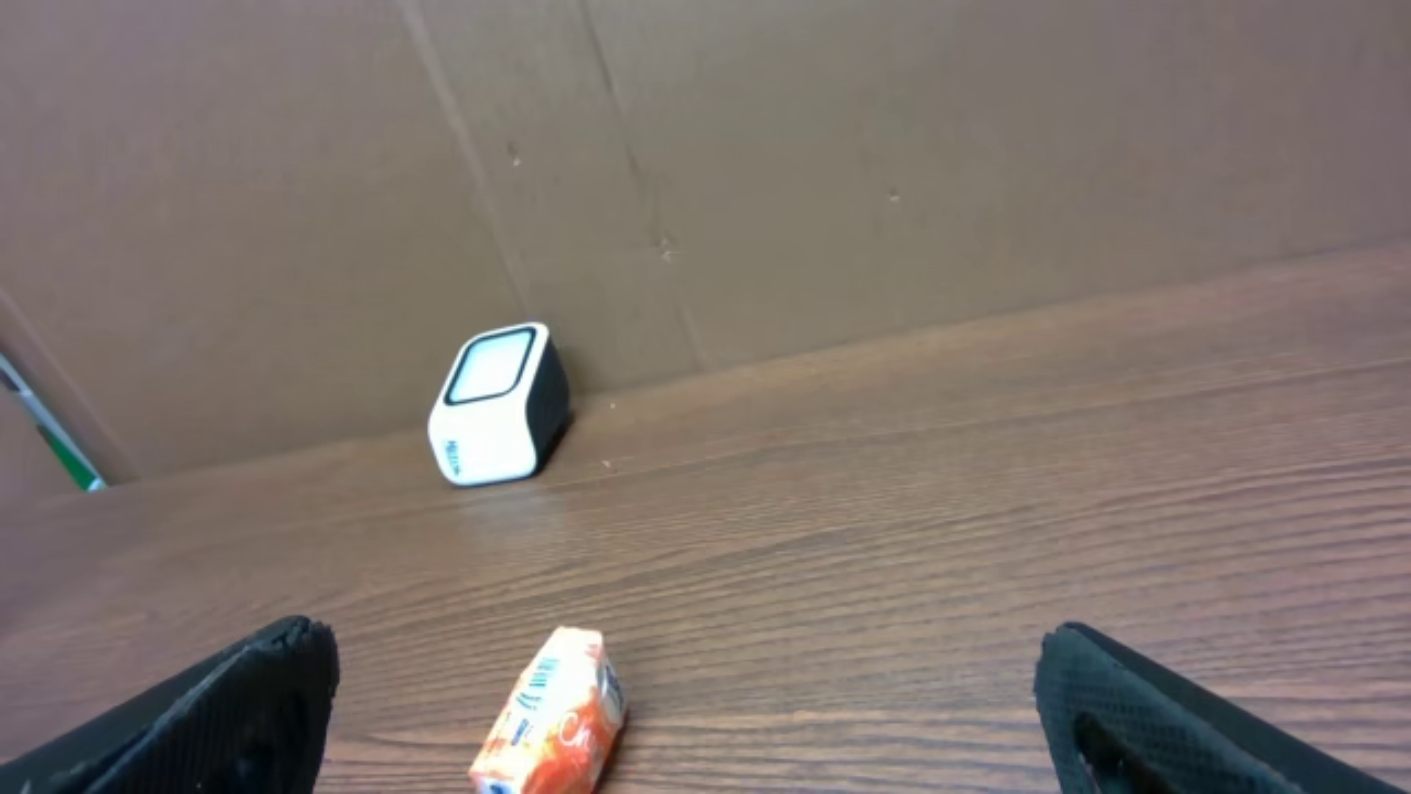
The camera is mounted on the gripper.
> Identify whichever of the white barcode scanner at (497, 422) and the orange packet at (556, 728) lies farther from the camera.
I'd go with the white barcode scanner.
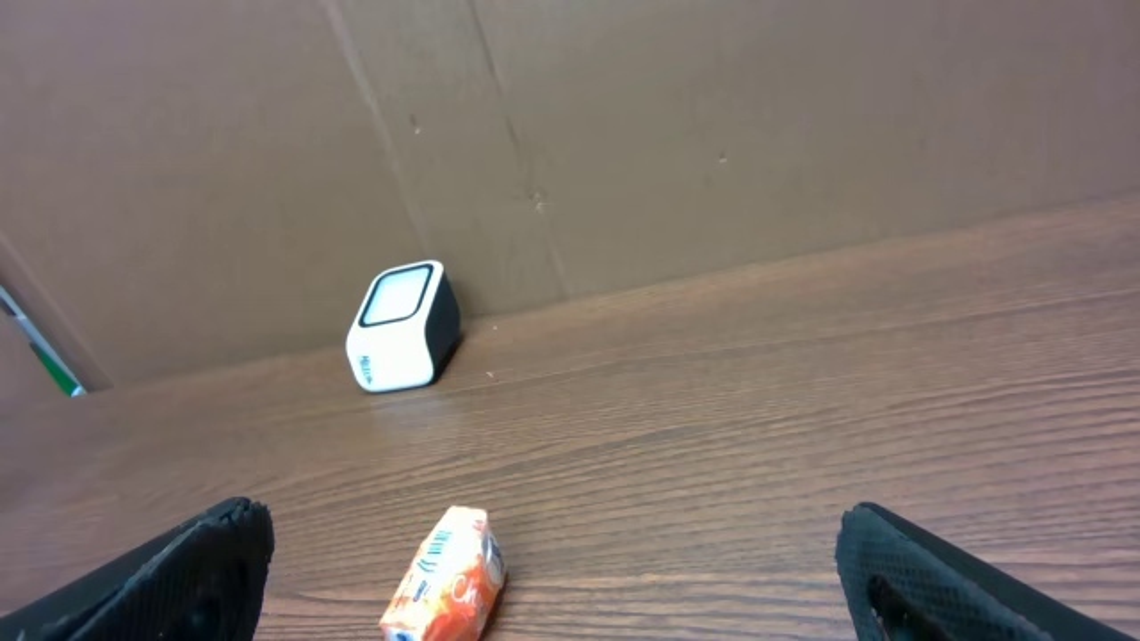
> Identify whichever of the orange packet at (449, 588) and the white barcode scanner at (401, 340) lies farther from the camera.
I'd go with the white barcode scanner.
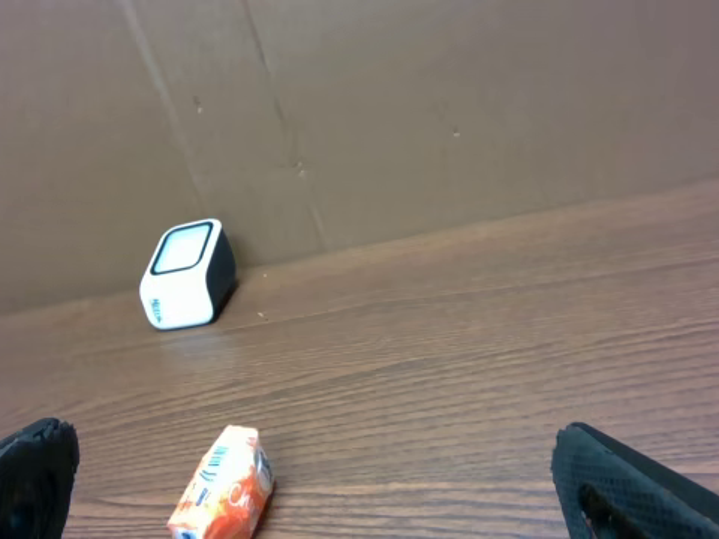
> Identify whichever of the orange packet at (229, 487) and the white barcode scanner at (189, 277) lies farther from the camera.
I'd go with the white barcode scanner.
